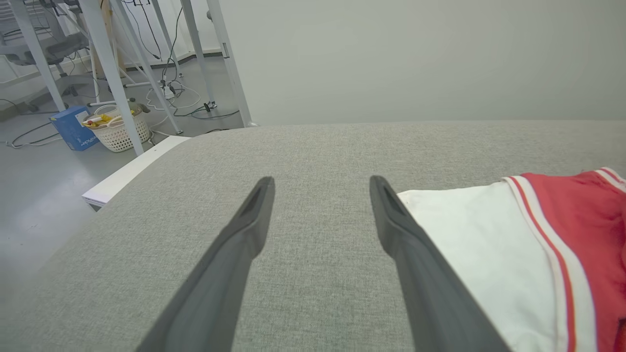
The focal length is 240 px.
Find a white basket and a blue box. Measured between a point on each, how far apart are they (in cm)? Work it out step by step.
White basket: pixel (111, 133), depth ~ 103.1 cm
Blue box: pixel (79, 137), depth ~ 113.4 cm
Offset across the image ~ 26.1 cm
Depth offset = 113.4 - 103.1 = 10.3 cm
Straight-line distance = sqrt(offset across the image**2 + depth offset**2) = sqrt(26.1**2 + 10.3**2) = 28.1 cm
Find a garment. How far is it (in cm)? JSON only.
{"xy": [526, 232], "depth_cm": 17.2}
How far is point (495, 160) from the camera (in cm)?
25.2
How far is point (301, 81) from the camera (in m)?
0.565
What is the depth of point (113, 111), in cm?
113.9
